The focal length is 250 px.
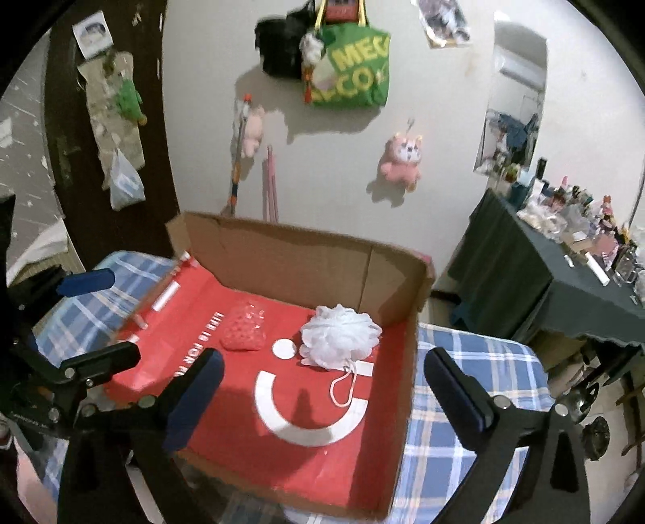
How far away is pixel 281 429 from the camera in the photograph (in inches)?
9.31

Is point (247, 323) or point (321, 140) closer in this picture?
point (247, 323)

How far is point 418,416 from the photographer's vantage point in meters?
0.25

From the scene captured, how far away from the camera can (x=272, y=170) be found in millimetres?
1113

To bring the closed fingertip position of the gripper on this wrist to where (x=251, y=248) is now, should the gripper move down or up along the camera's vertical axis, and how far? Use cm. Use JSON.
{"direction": "up", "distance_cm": 8.0}

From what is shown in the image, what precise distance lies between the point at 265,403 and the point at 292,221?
119.2cm

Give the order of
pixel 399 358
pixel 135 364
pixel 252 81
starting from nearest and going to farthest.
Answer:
1. pixel 135 364
2. pixel 399 358
3. pixel 252 81

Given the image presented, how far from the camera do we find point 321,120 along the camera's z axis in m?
0.95

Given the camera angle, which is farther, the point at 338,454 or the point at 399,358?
the point at 399,358

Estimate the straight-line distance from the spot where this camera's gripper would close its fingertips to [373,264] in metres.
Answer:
0.18

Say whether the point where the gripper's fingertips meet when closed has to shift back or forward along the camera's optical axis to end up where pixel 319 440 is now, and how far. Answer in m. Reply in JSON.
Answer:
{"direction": "forward", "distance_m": 0.102}

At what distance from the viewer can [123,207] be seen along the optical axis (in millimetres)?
994

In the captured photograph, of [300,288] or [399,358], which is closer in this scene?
[399,358]

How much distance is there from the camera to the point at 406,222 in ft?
3.87

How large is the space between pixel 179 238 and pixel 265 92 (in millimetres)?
1001

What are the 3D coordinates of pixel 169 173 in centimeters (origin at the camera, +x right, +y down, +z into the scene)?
(-101.2, -70.3, 128.7)

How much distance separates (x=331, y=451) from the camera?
22.1cm

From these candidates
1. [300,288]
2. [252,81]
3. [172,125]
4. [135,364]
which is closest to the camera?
[135,364]

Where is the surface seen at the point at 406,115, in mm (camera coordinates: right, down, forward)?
(356, -698, 840)

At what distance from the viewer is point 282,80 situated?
0.85m

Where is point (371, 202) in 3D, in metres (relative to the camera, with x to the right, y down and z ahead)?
(0.236, -0.380, 1.164)

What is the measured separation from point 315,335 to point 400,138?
3.120 feet

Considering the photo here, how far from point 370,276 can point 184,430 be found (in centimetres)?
26.5

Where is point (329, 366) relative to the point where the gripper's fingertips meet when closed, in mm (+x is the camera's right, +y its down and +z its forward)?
(6, 65, 148)

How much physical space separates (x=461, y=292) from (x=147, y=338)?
126.6 cm

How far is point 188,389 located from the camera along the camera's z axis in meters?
0.07

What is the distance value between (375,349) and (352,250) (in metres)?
0.14
